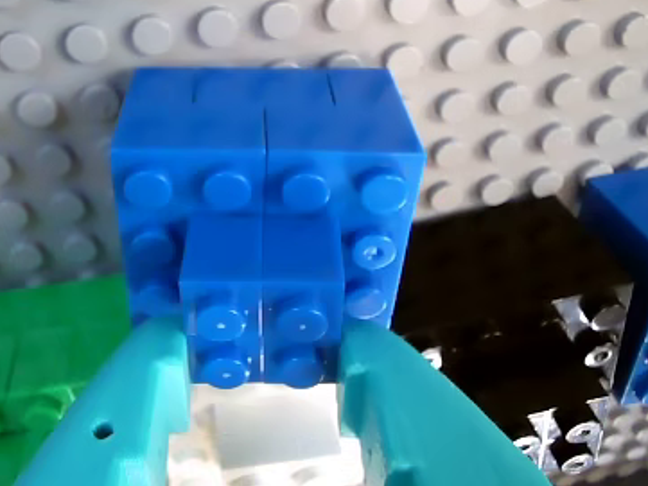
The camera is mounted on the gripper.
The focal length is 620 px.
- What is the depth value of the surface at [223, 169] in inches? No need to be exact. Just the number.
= 2
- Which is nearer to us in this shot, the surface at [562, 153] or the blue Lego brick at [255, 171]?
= blue Lego brick at [255, 171]
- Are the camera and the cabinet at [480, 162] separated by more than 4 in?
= No cabinet in view
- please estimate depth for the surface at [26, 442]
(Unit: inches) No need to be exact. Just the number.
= 3
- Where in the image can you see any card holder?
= Not in frame
